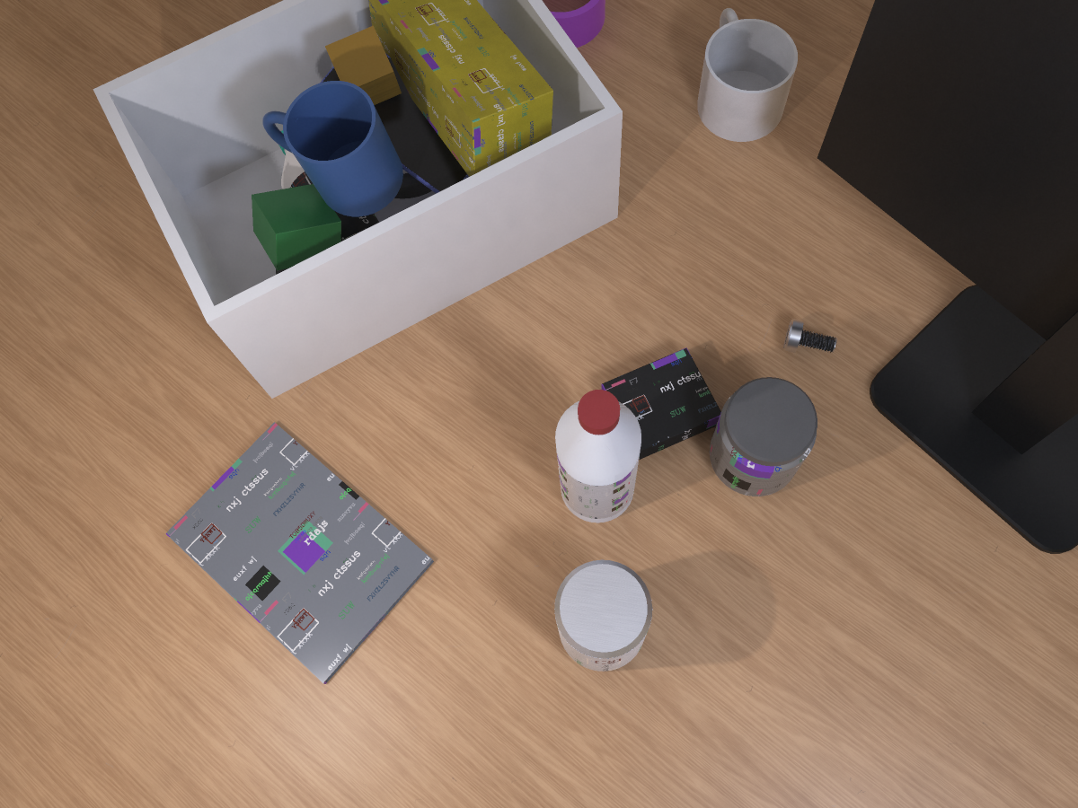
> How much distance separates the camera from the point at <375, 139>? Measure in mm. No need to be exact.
Roughly 807 mm from the viewpoint.
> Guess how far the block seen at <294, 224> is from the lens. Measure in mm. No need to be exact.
About 861 mm.
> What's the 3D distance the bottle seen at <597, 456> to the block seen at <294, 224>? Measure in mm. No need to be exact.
Roughly 344 mm in a straight line.
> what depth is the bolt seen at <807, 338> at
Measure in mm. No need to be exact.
915 mm.
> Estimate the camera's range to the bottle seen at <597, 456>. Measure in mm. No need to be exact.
Approximately 735 mm.
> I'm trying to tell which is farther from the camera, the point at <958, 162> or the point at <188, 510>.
The point at <188, 510> is further.
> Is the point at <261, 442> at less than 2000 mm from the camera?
Yes.
